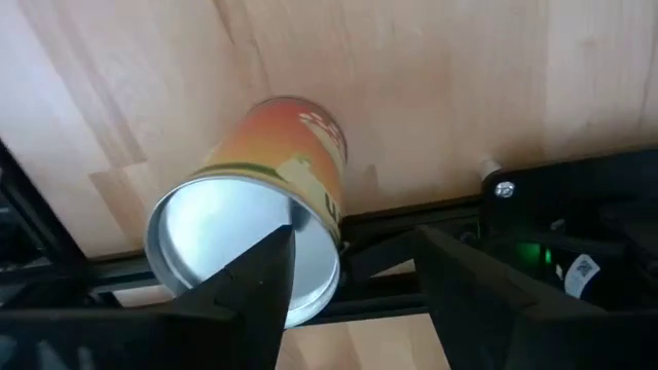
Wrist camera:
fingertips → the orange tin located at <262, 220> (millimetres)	35
